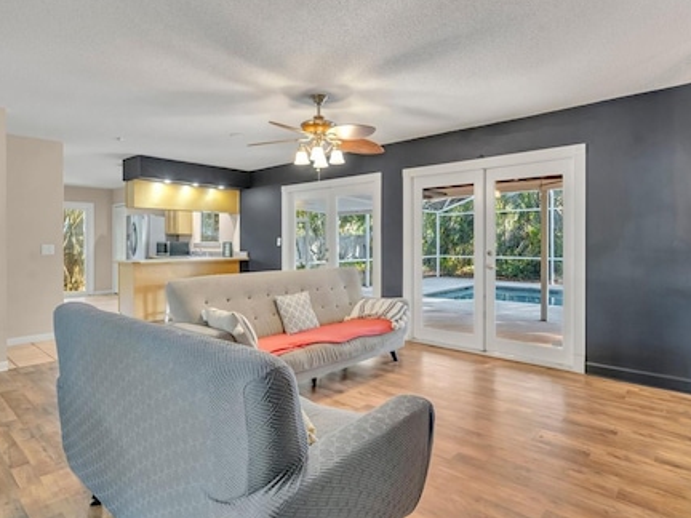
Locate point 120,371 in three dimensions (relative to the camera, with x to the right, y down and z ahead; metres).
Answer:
(-0.77, 0.38, 1.54)

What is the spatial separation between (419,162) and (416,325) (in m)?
1.93

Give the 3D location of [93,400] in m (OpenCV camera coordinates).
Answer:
(-0.99, 0.55, 1.77)

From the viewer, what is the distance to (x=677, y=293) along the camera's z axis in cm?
353

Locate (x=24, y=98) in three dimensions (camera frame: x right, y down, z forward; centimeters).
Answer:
(-271, -136, 368)

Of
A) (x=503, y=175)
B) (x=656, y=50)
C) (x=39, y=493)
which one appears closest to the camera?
(x=39, y=493)

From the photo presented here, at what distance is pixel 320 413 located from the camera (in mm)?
2014

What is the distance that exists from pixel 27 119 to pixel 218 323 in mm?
3205

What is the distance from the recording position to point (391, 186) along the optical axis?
546cm

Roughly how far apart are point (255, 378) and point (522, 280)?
155 inches

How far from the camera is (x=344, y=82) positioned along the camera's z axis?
10.9ft

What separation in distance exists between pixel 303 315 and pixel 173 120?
2380 millimetres

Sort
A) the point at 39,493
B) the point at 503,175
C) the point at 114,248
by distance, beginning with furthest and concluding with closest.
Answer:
the point at 114,248, the point at 503,175, the point at 39,493

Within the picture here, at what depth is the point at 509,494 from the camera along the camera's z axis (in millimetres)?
2109

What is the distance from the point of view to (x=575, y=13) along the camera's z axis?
7.68 ft

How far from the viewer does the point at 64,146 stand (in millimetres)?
5425

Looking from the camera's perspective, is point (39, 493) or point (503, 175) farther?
point (503, 175)

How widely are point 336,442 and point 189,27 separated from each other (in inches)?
92.7

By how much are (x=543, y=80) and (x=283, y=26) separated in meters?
2.06

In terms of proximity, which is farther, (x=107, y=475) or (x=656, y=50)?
(x=656, y=50)

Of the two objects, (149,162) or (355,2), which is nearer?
(355,2)

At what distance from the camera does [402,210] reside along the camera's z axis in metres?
5.34

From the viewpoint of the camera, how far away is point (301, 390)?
11.8 ft
